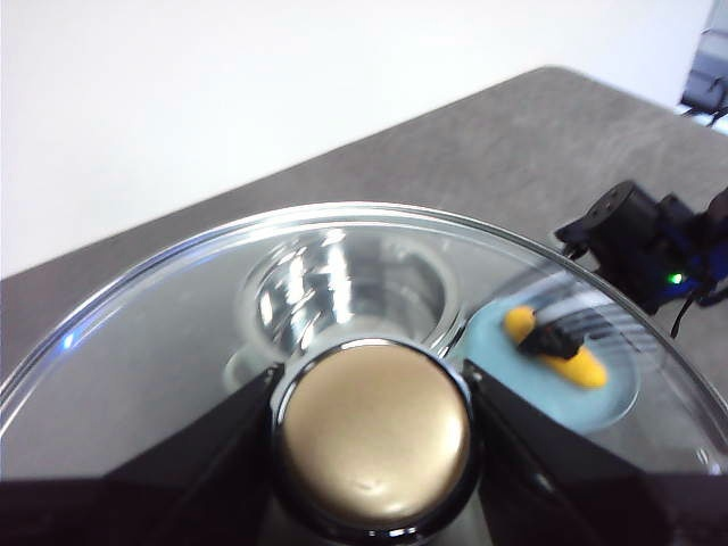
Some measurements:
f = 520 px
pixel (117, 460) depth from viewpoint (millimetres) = 209
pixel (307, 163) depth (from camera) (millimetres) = 968
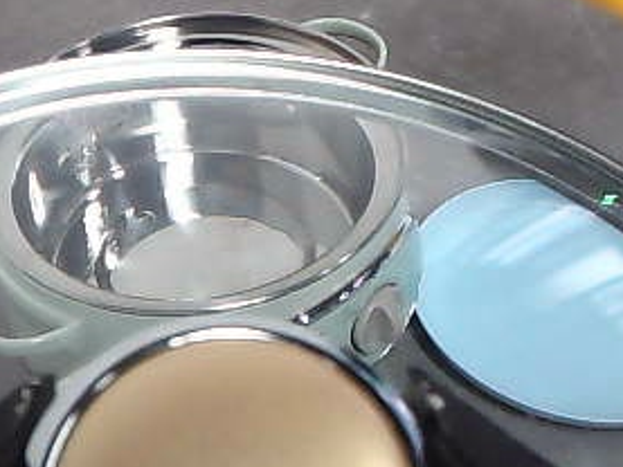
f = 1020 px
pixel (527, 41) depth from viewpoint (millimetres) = 818
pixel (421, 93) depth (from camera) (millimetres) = 224
